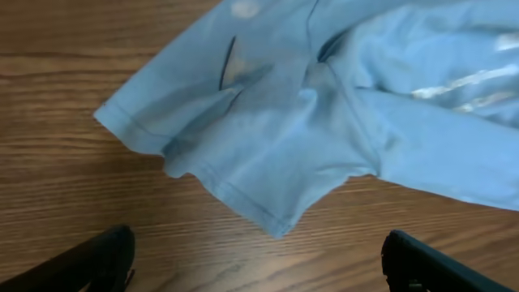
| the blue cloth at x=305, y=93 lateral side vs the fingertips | right |
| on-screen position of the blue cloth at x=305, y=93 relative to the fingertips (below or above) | above |
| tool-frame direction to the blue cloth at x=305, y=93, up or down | up |
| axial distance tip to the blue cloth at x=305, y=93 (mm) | 111 |
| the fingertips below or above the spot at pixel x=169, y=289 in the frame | above |
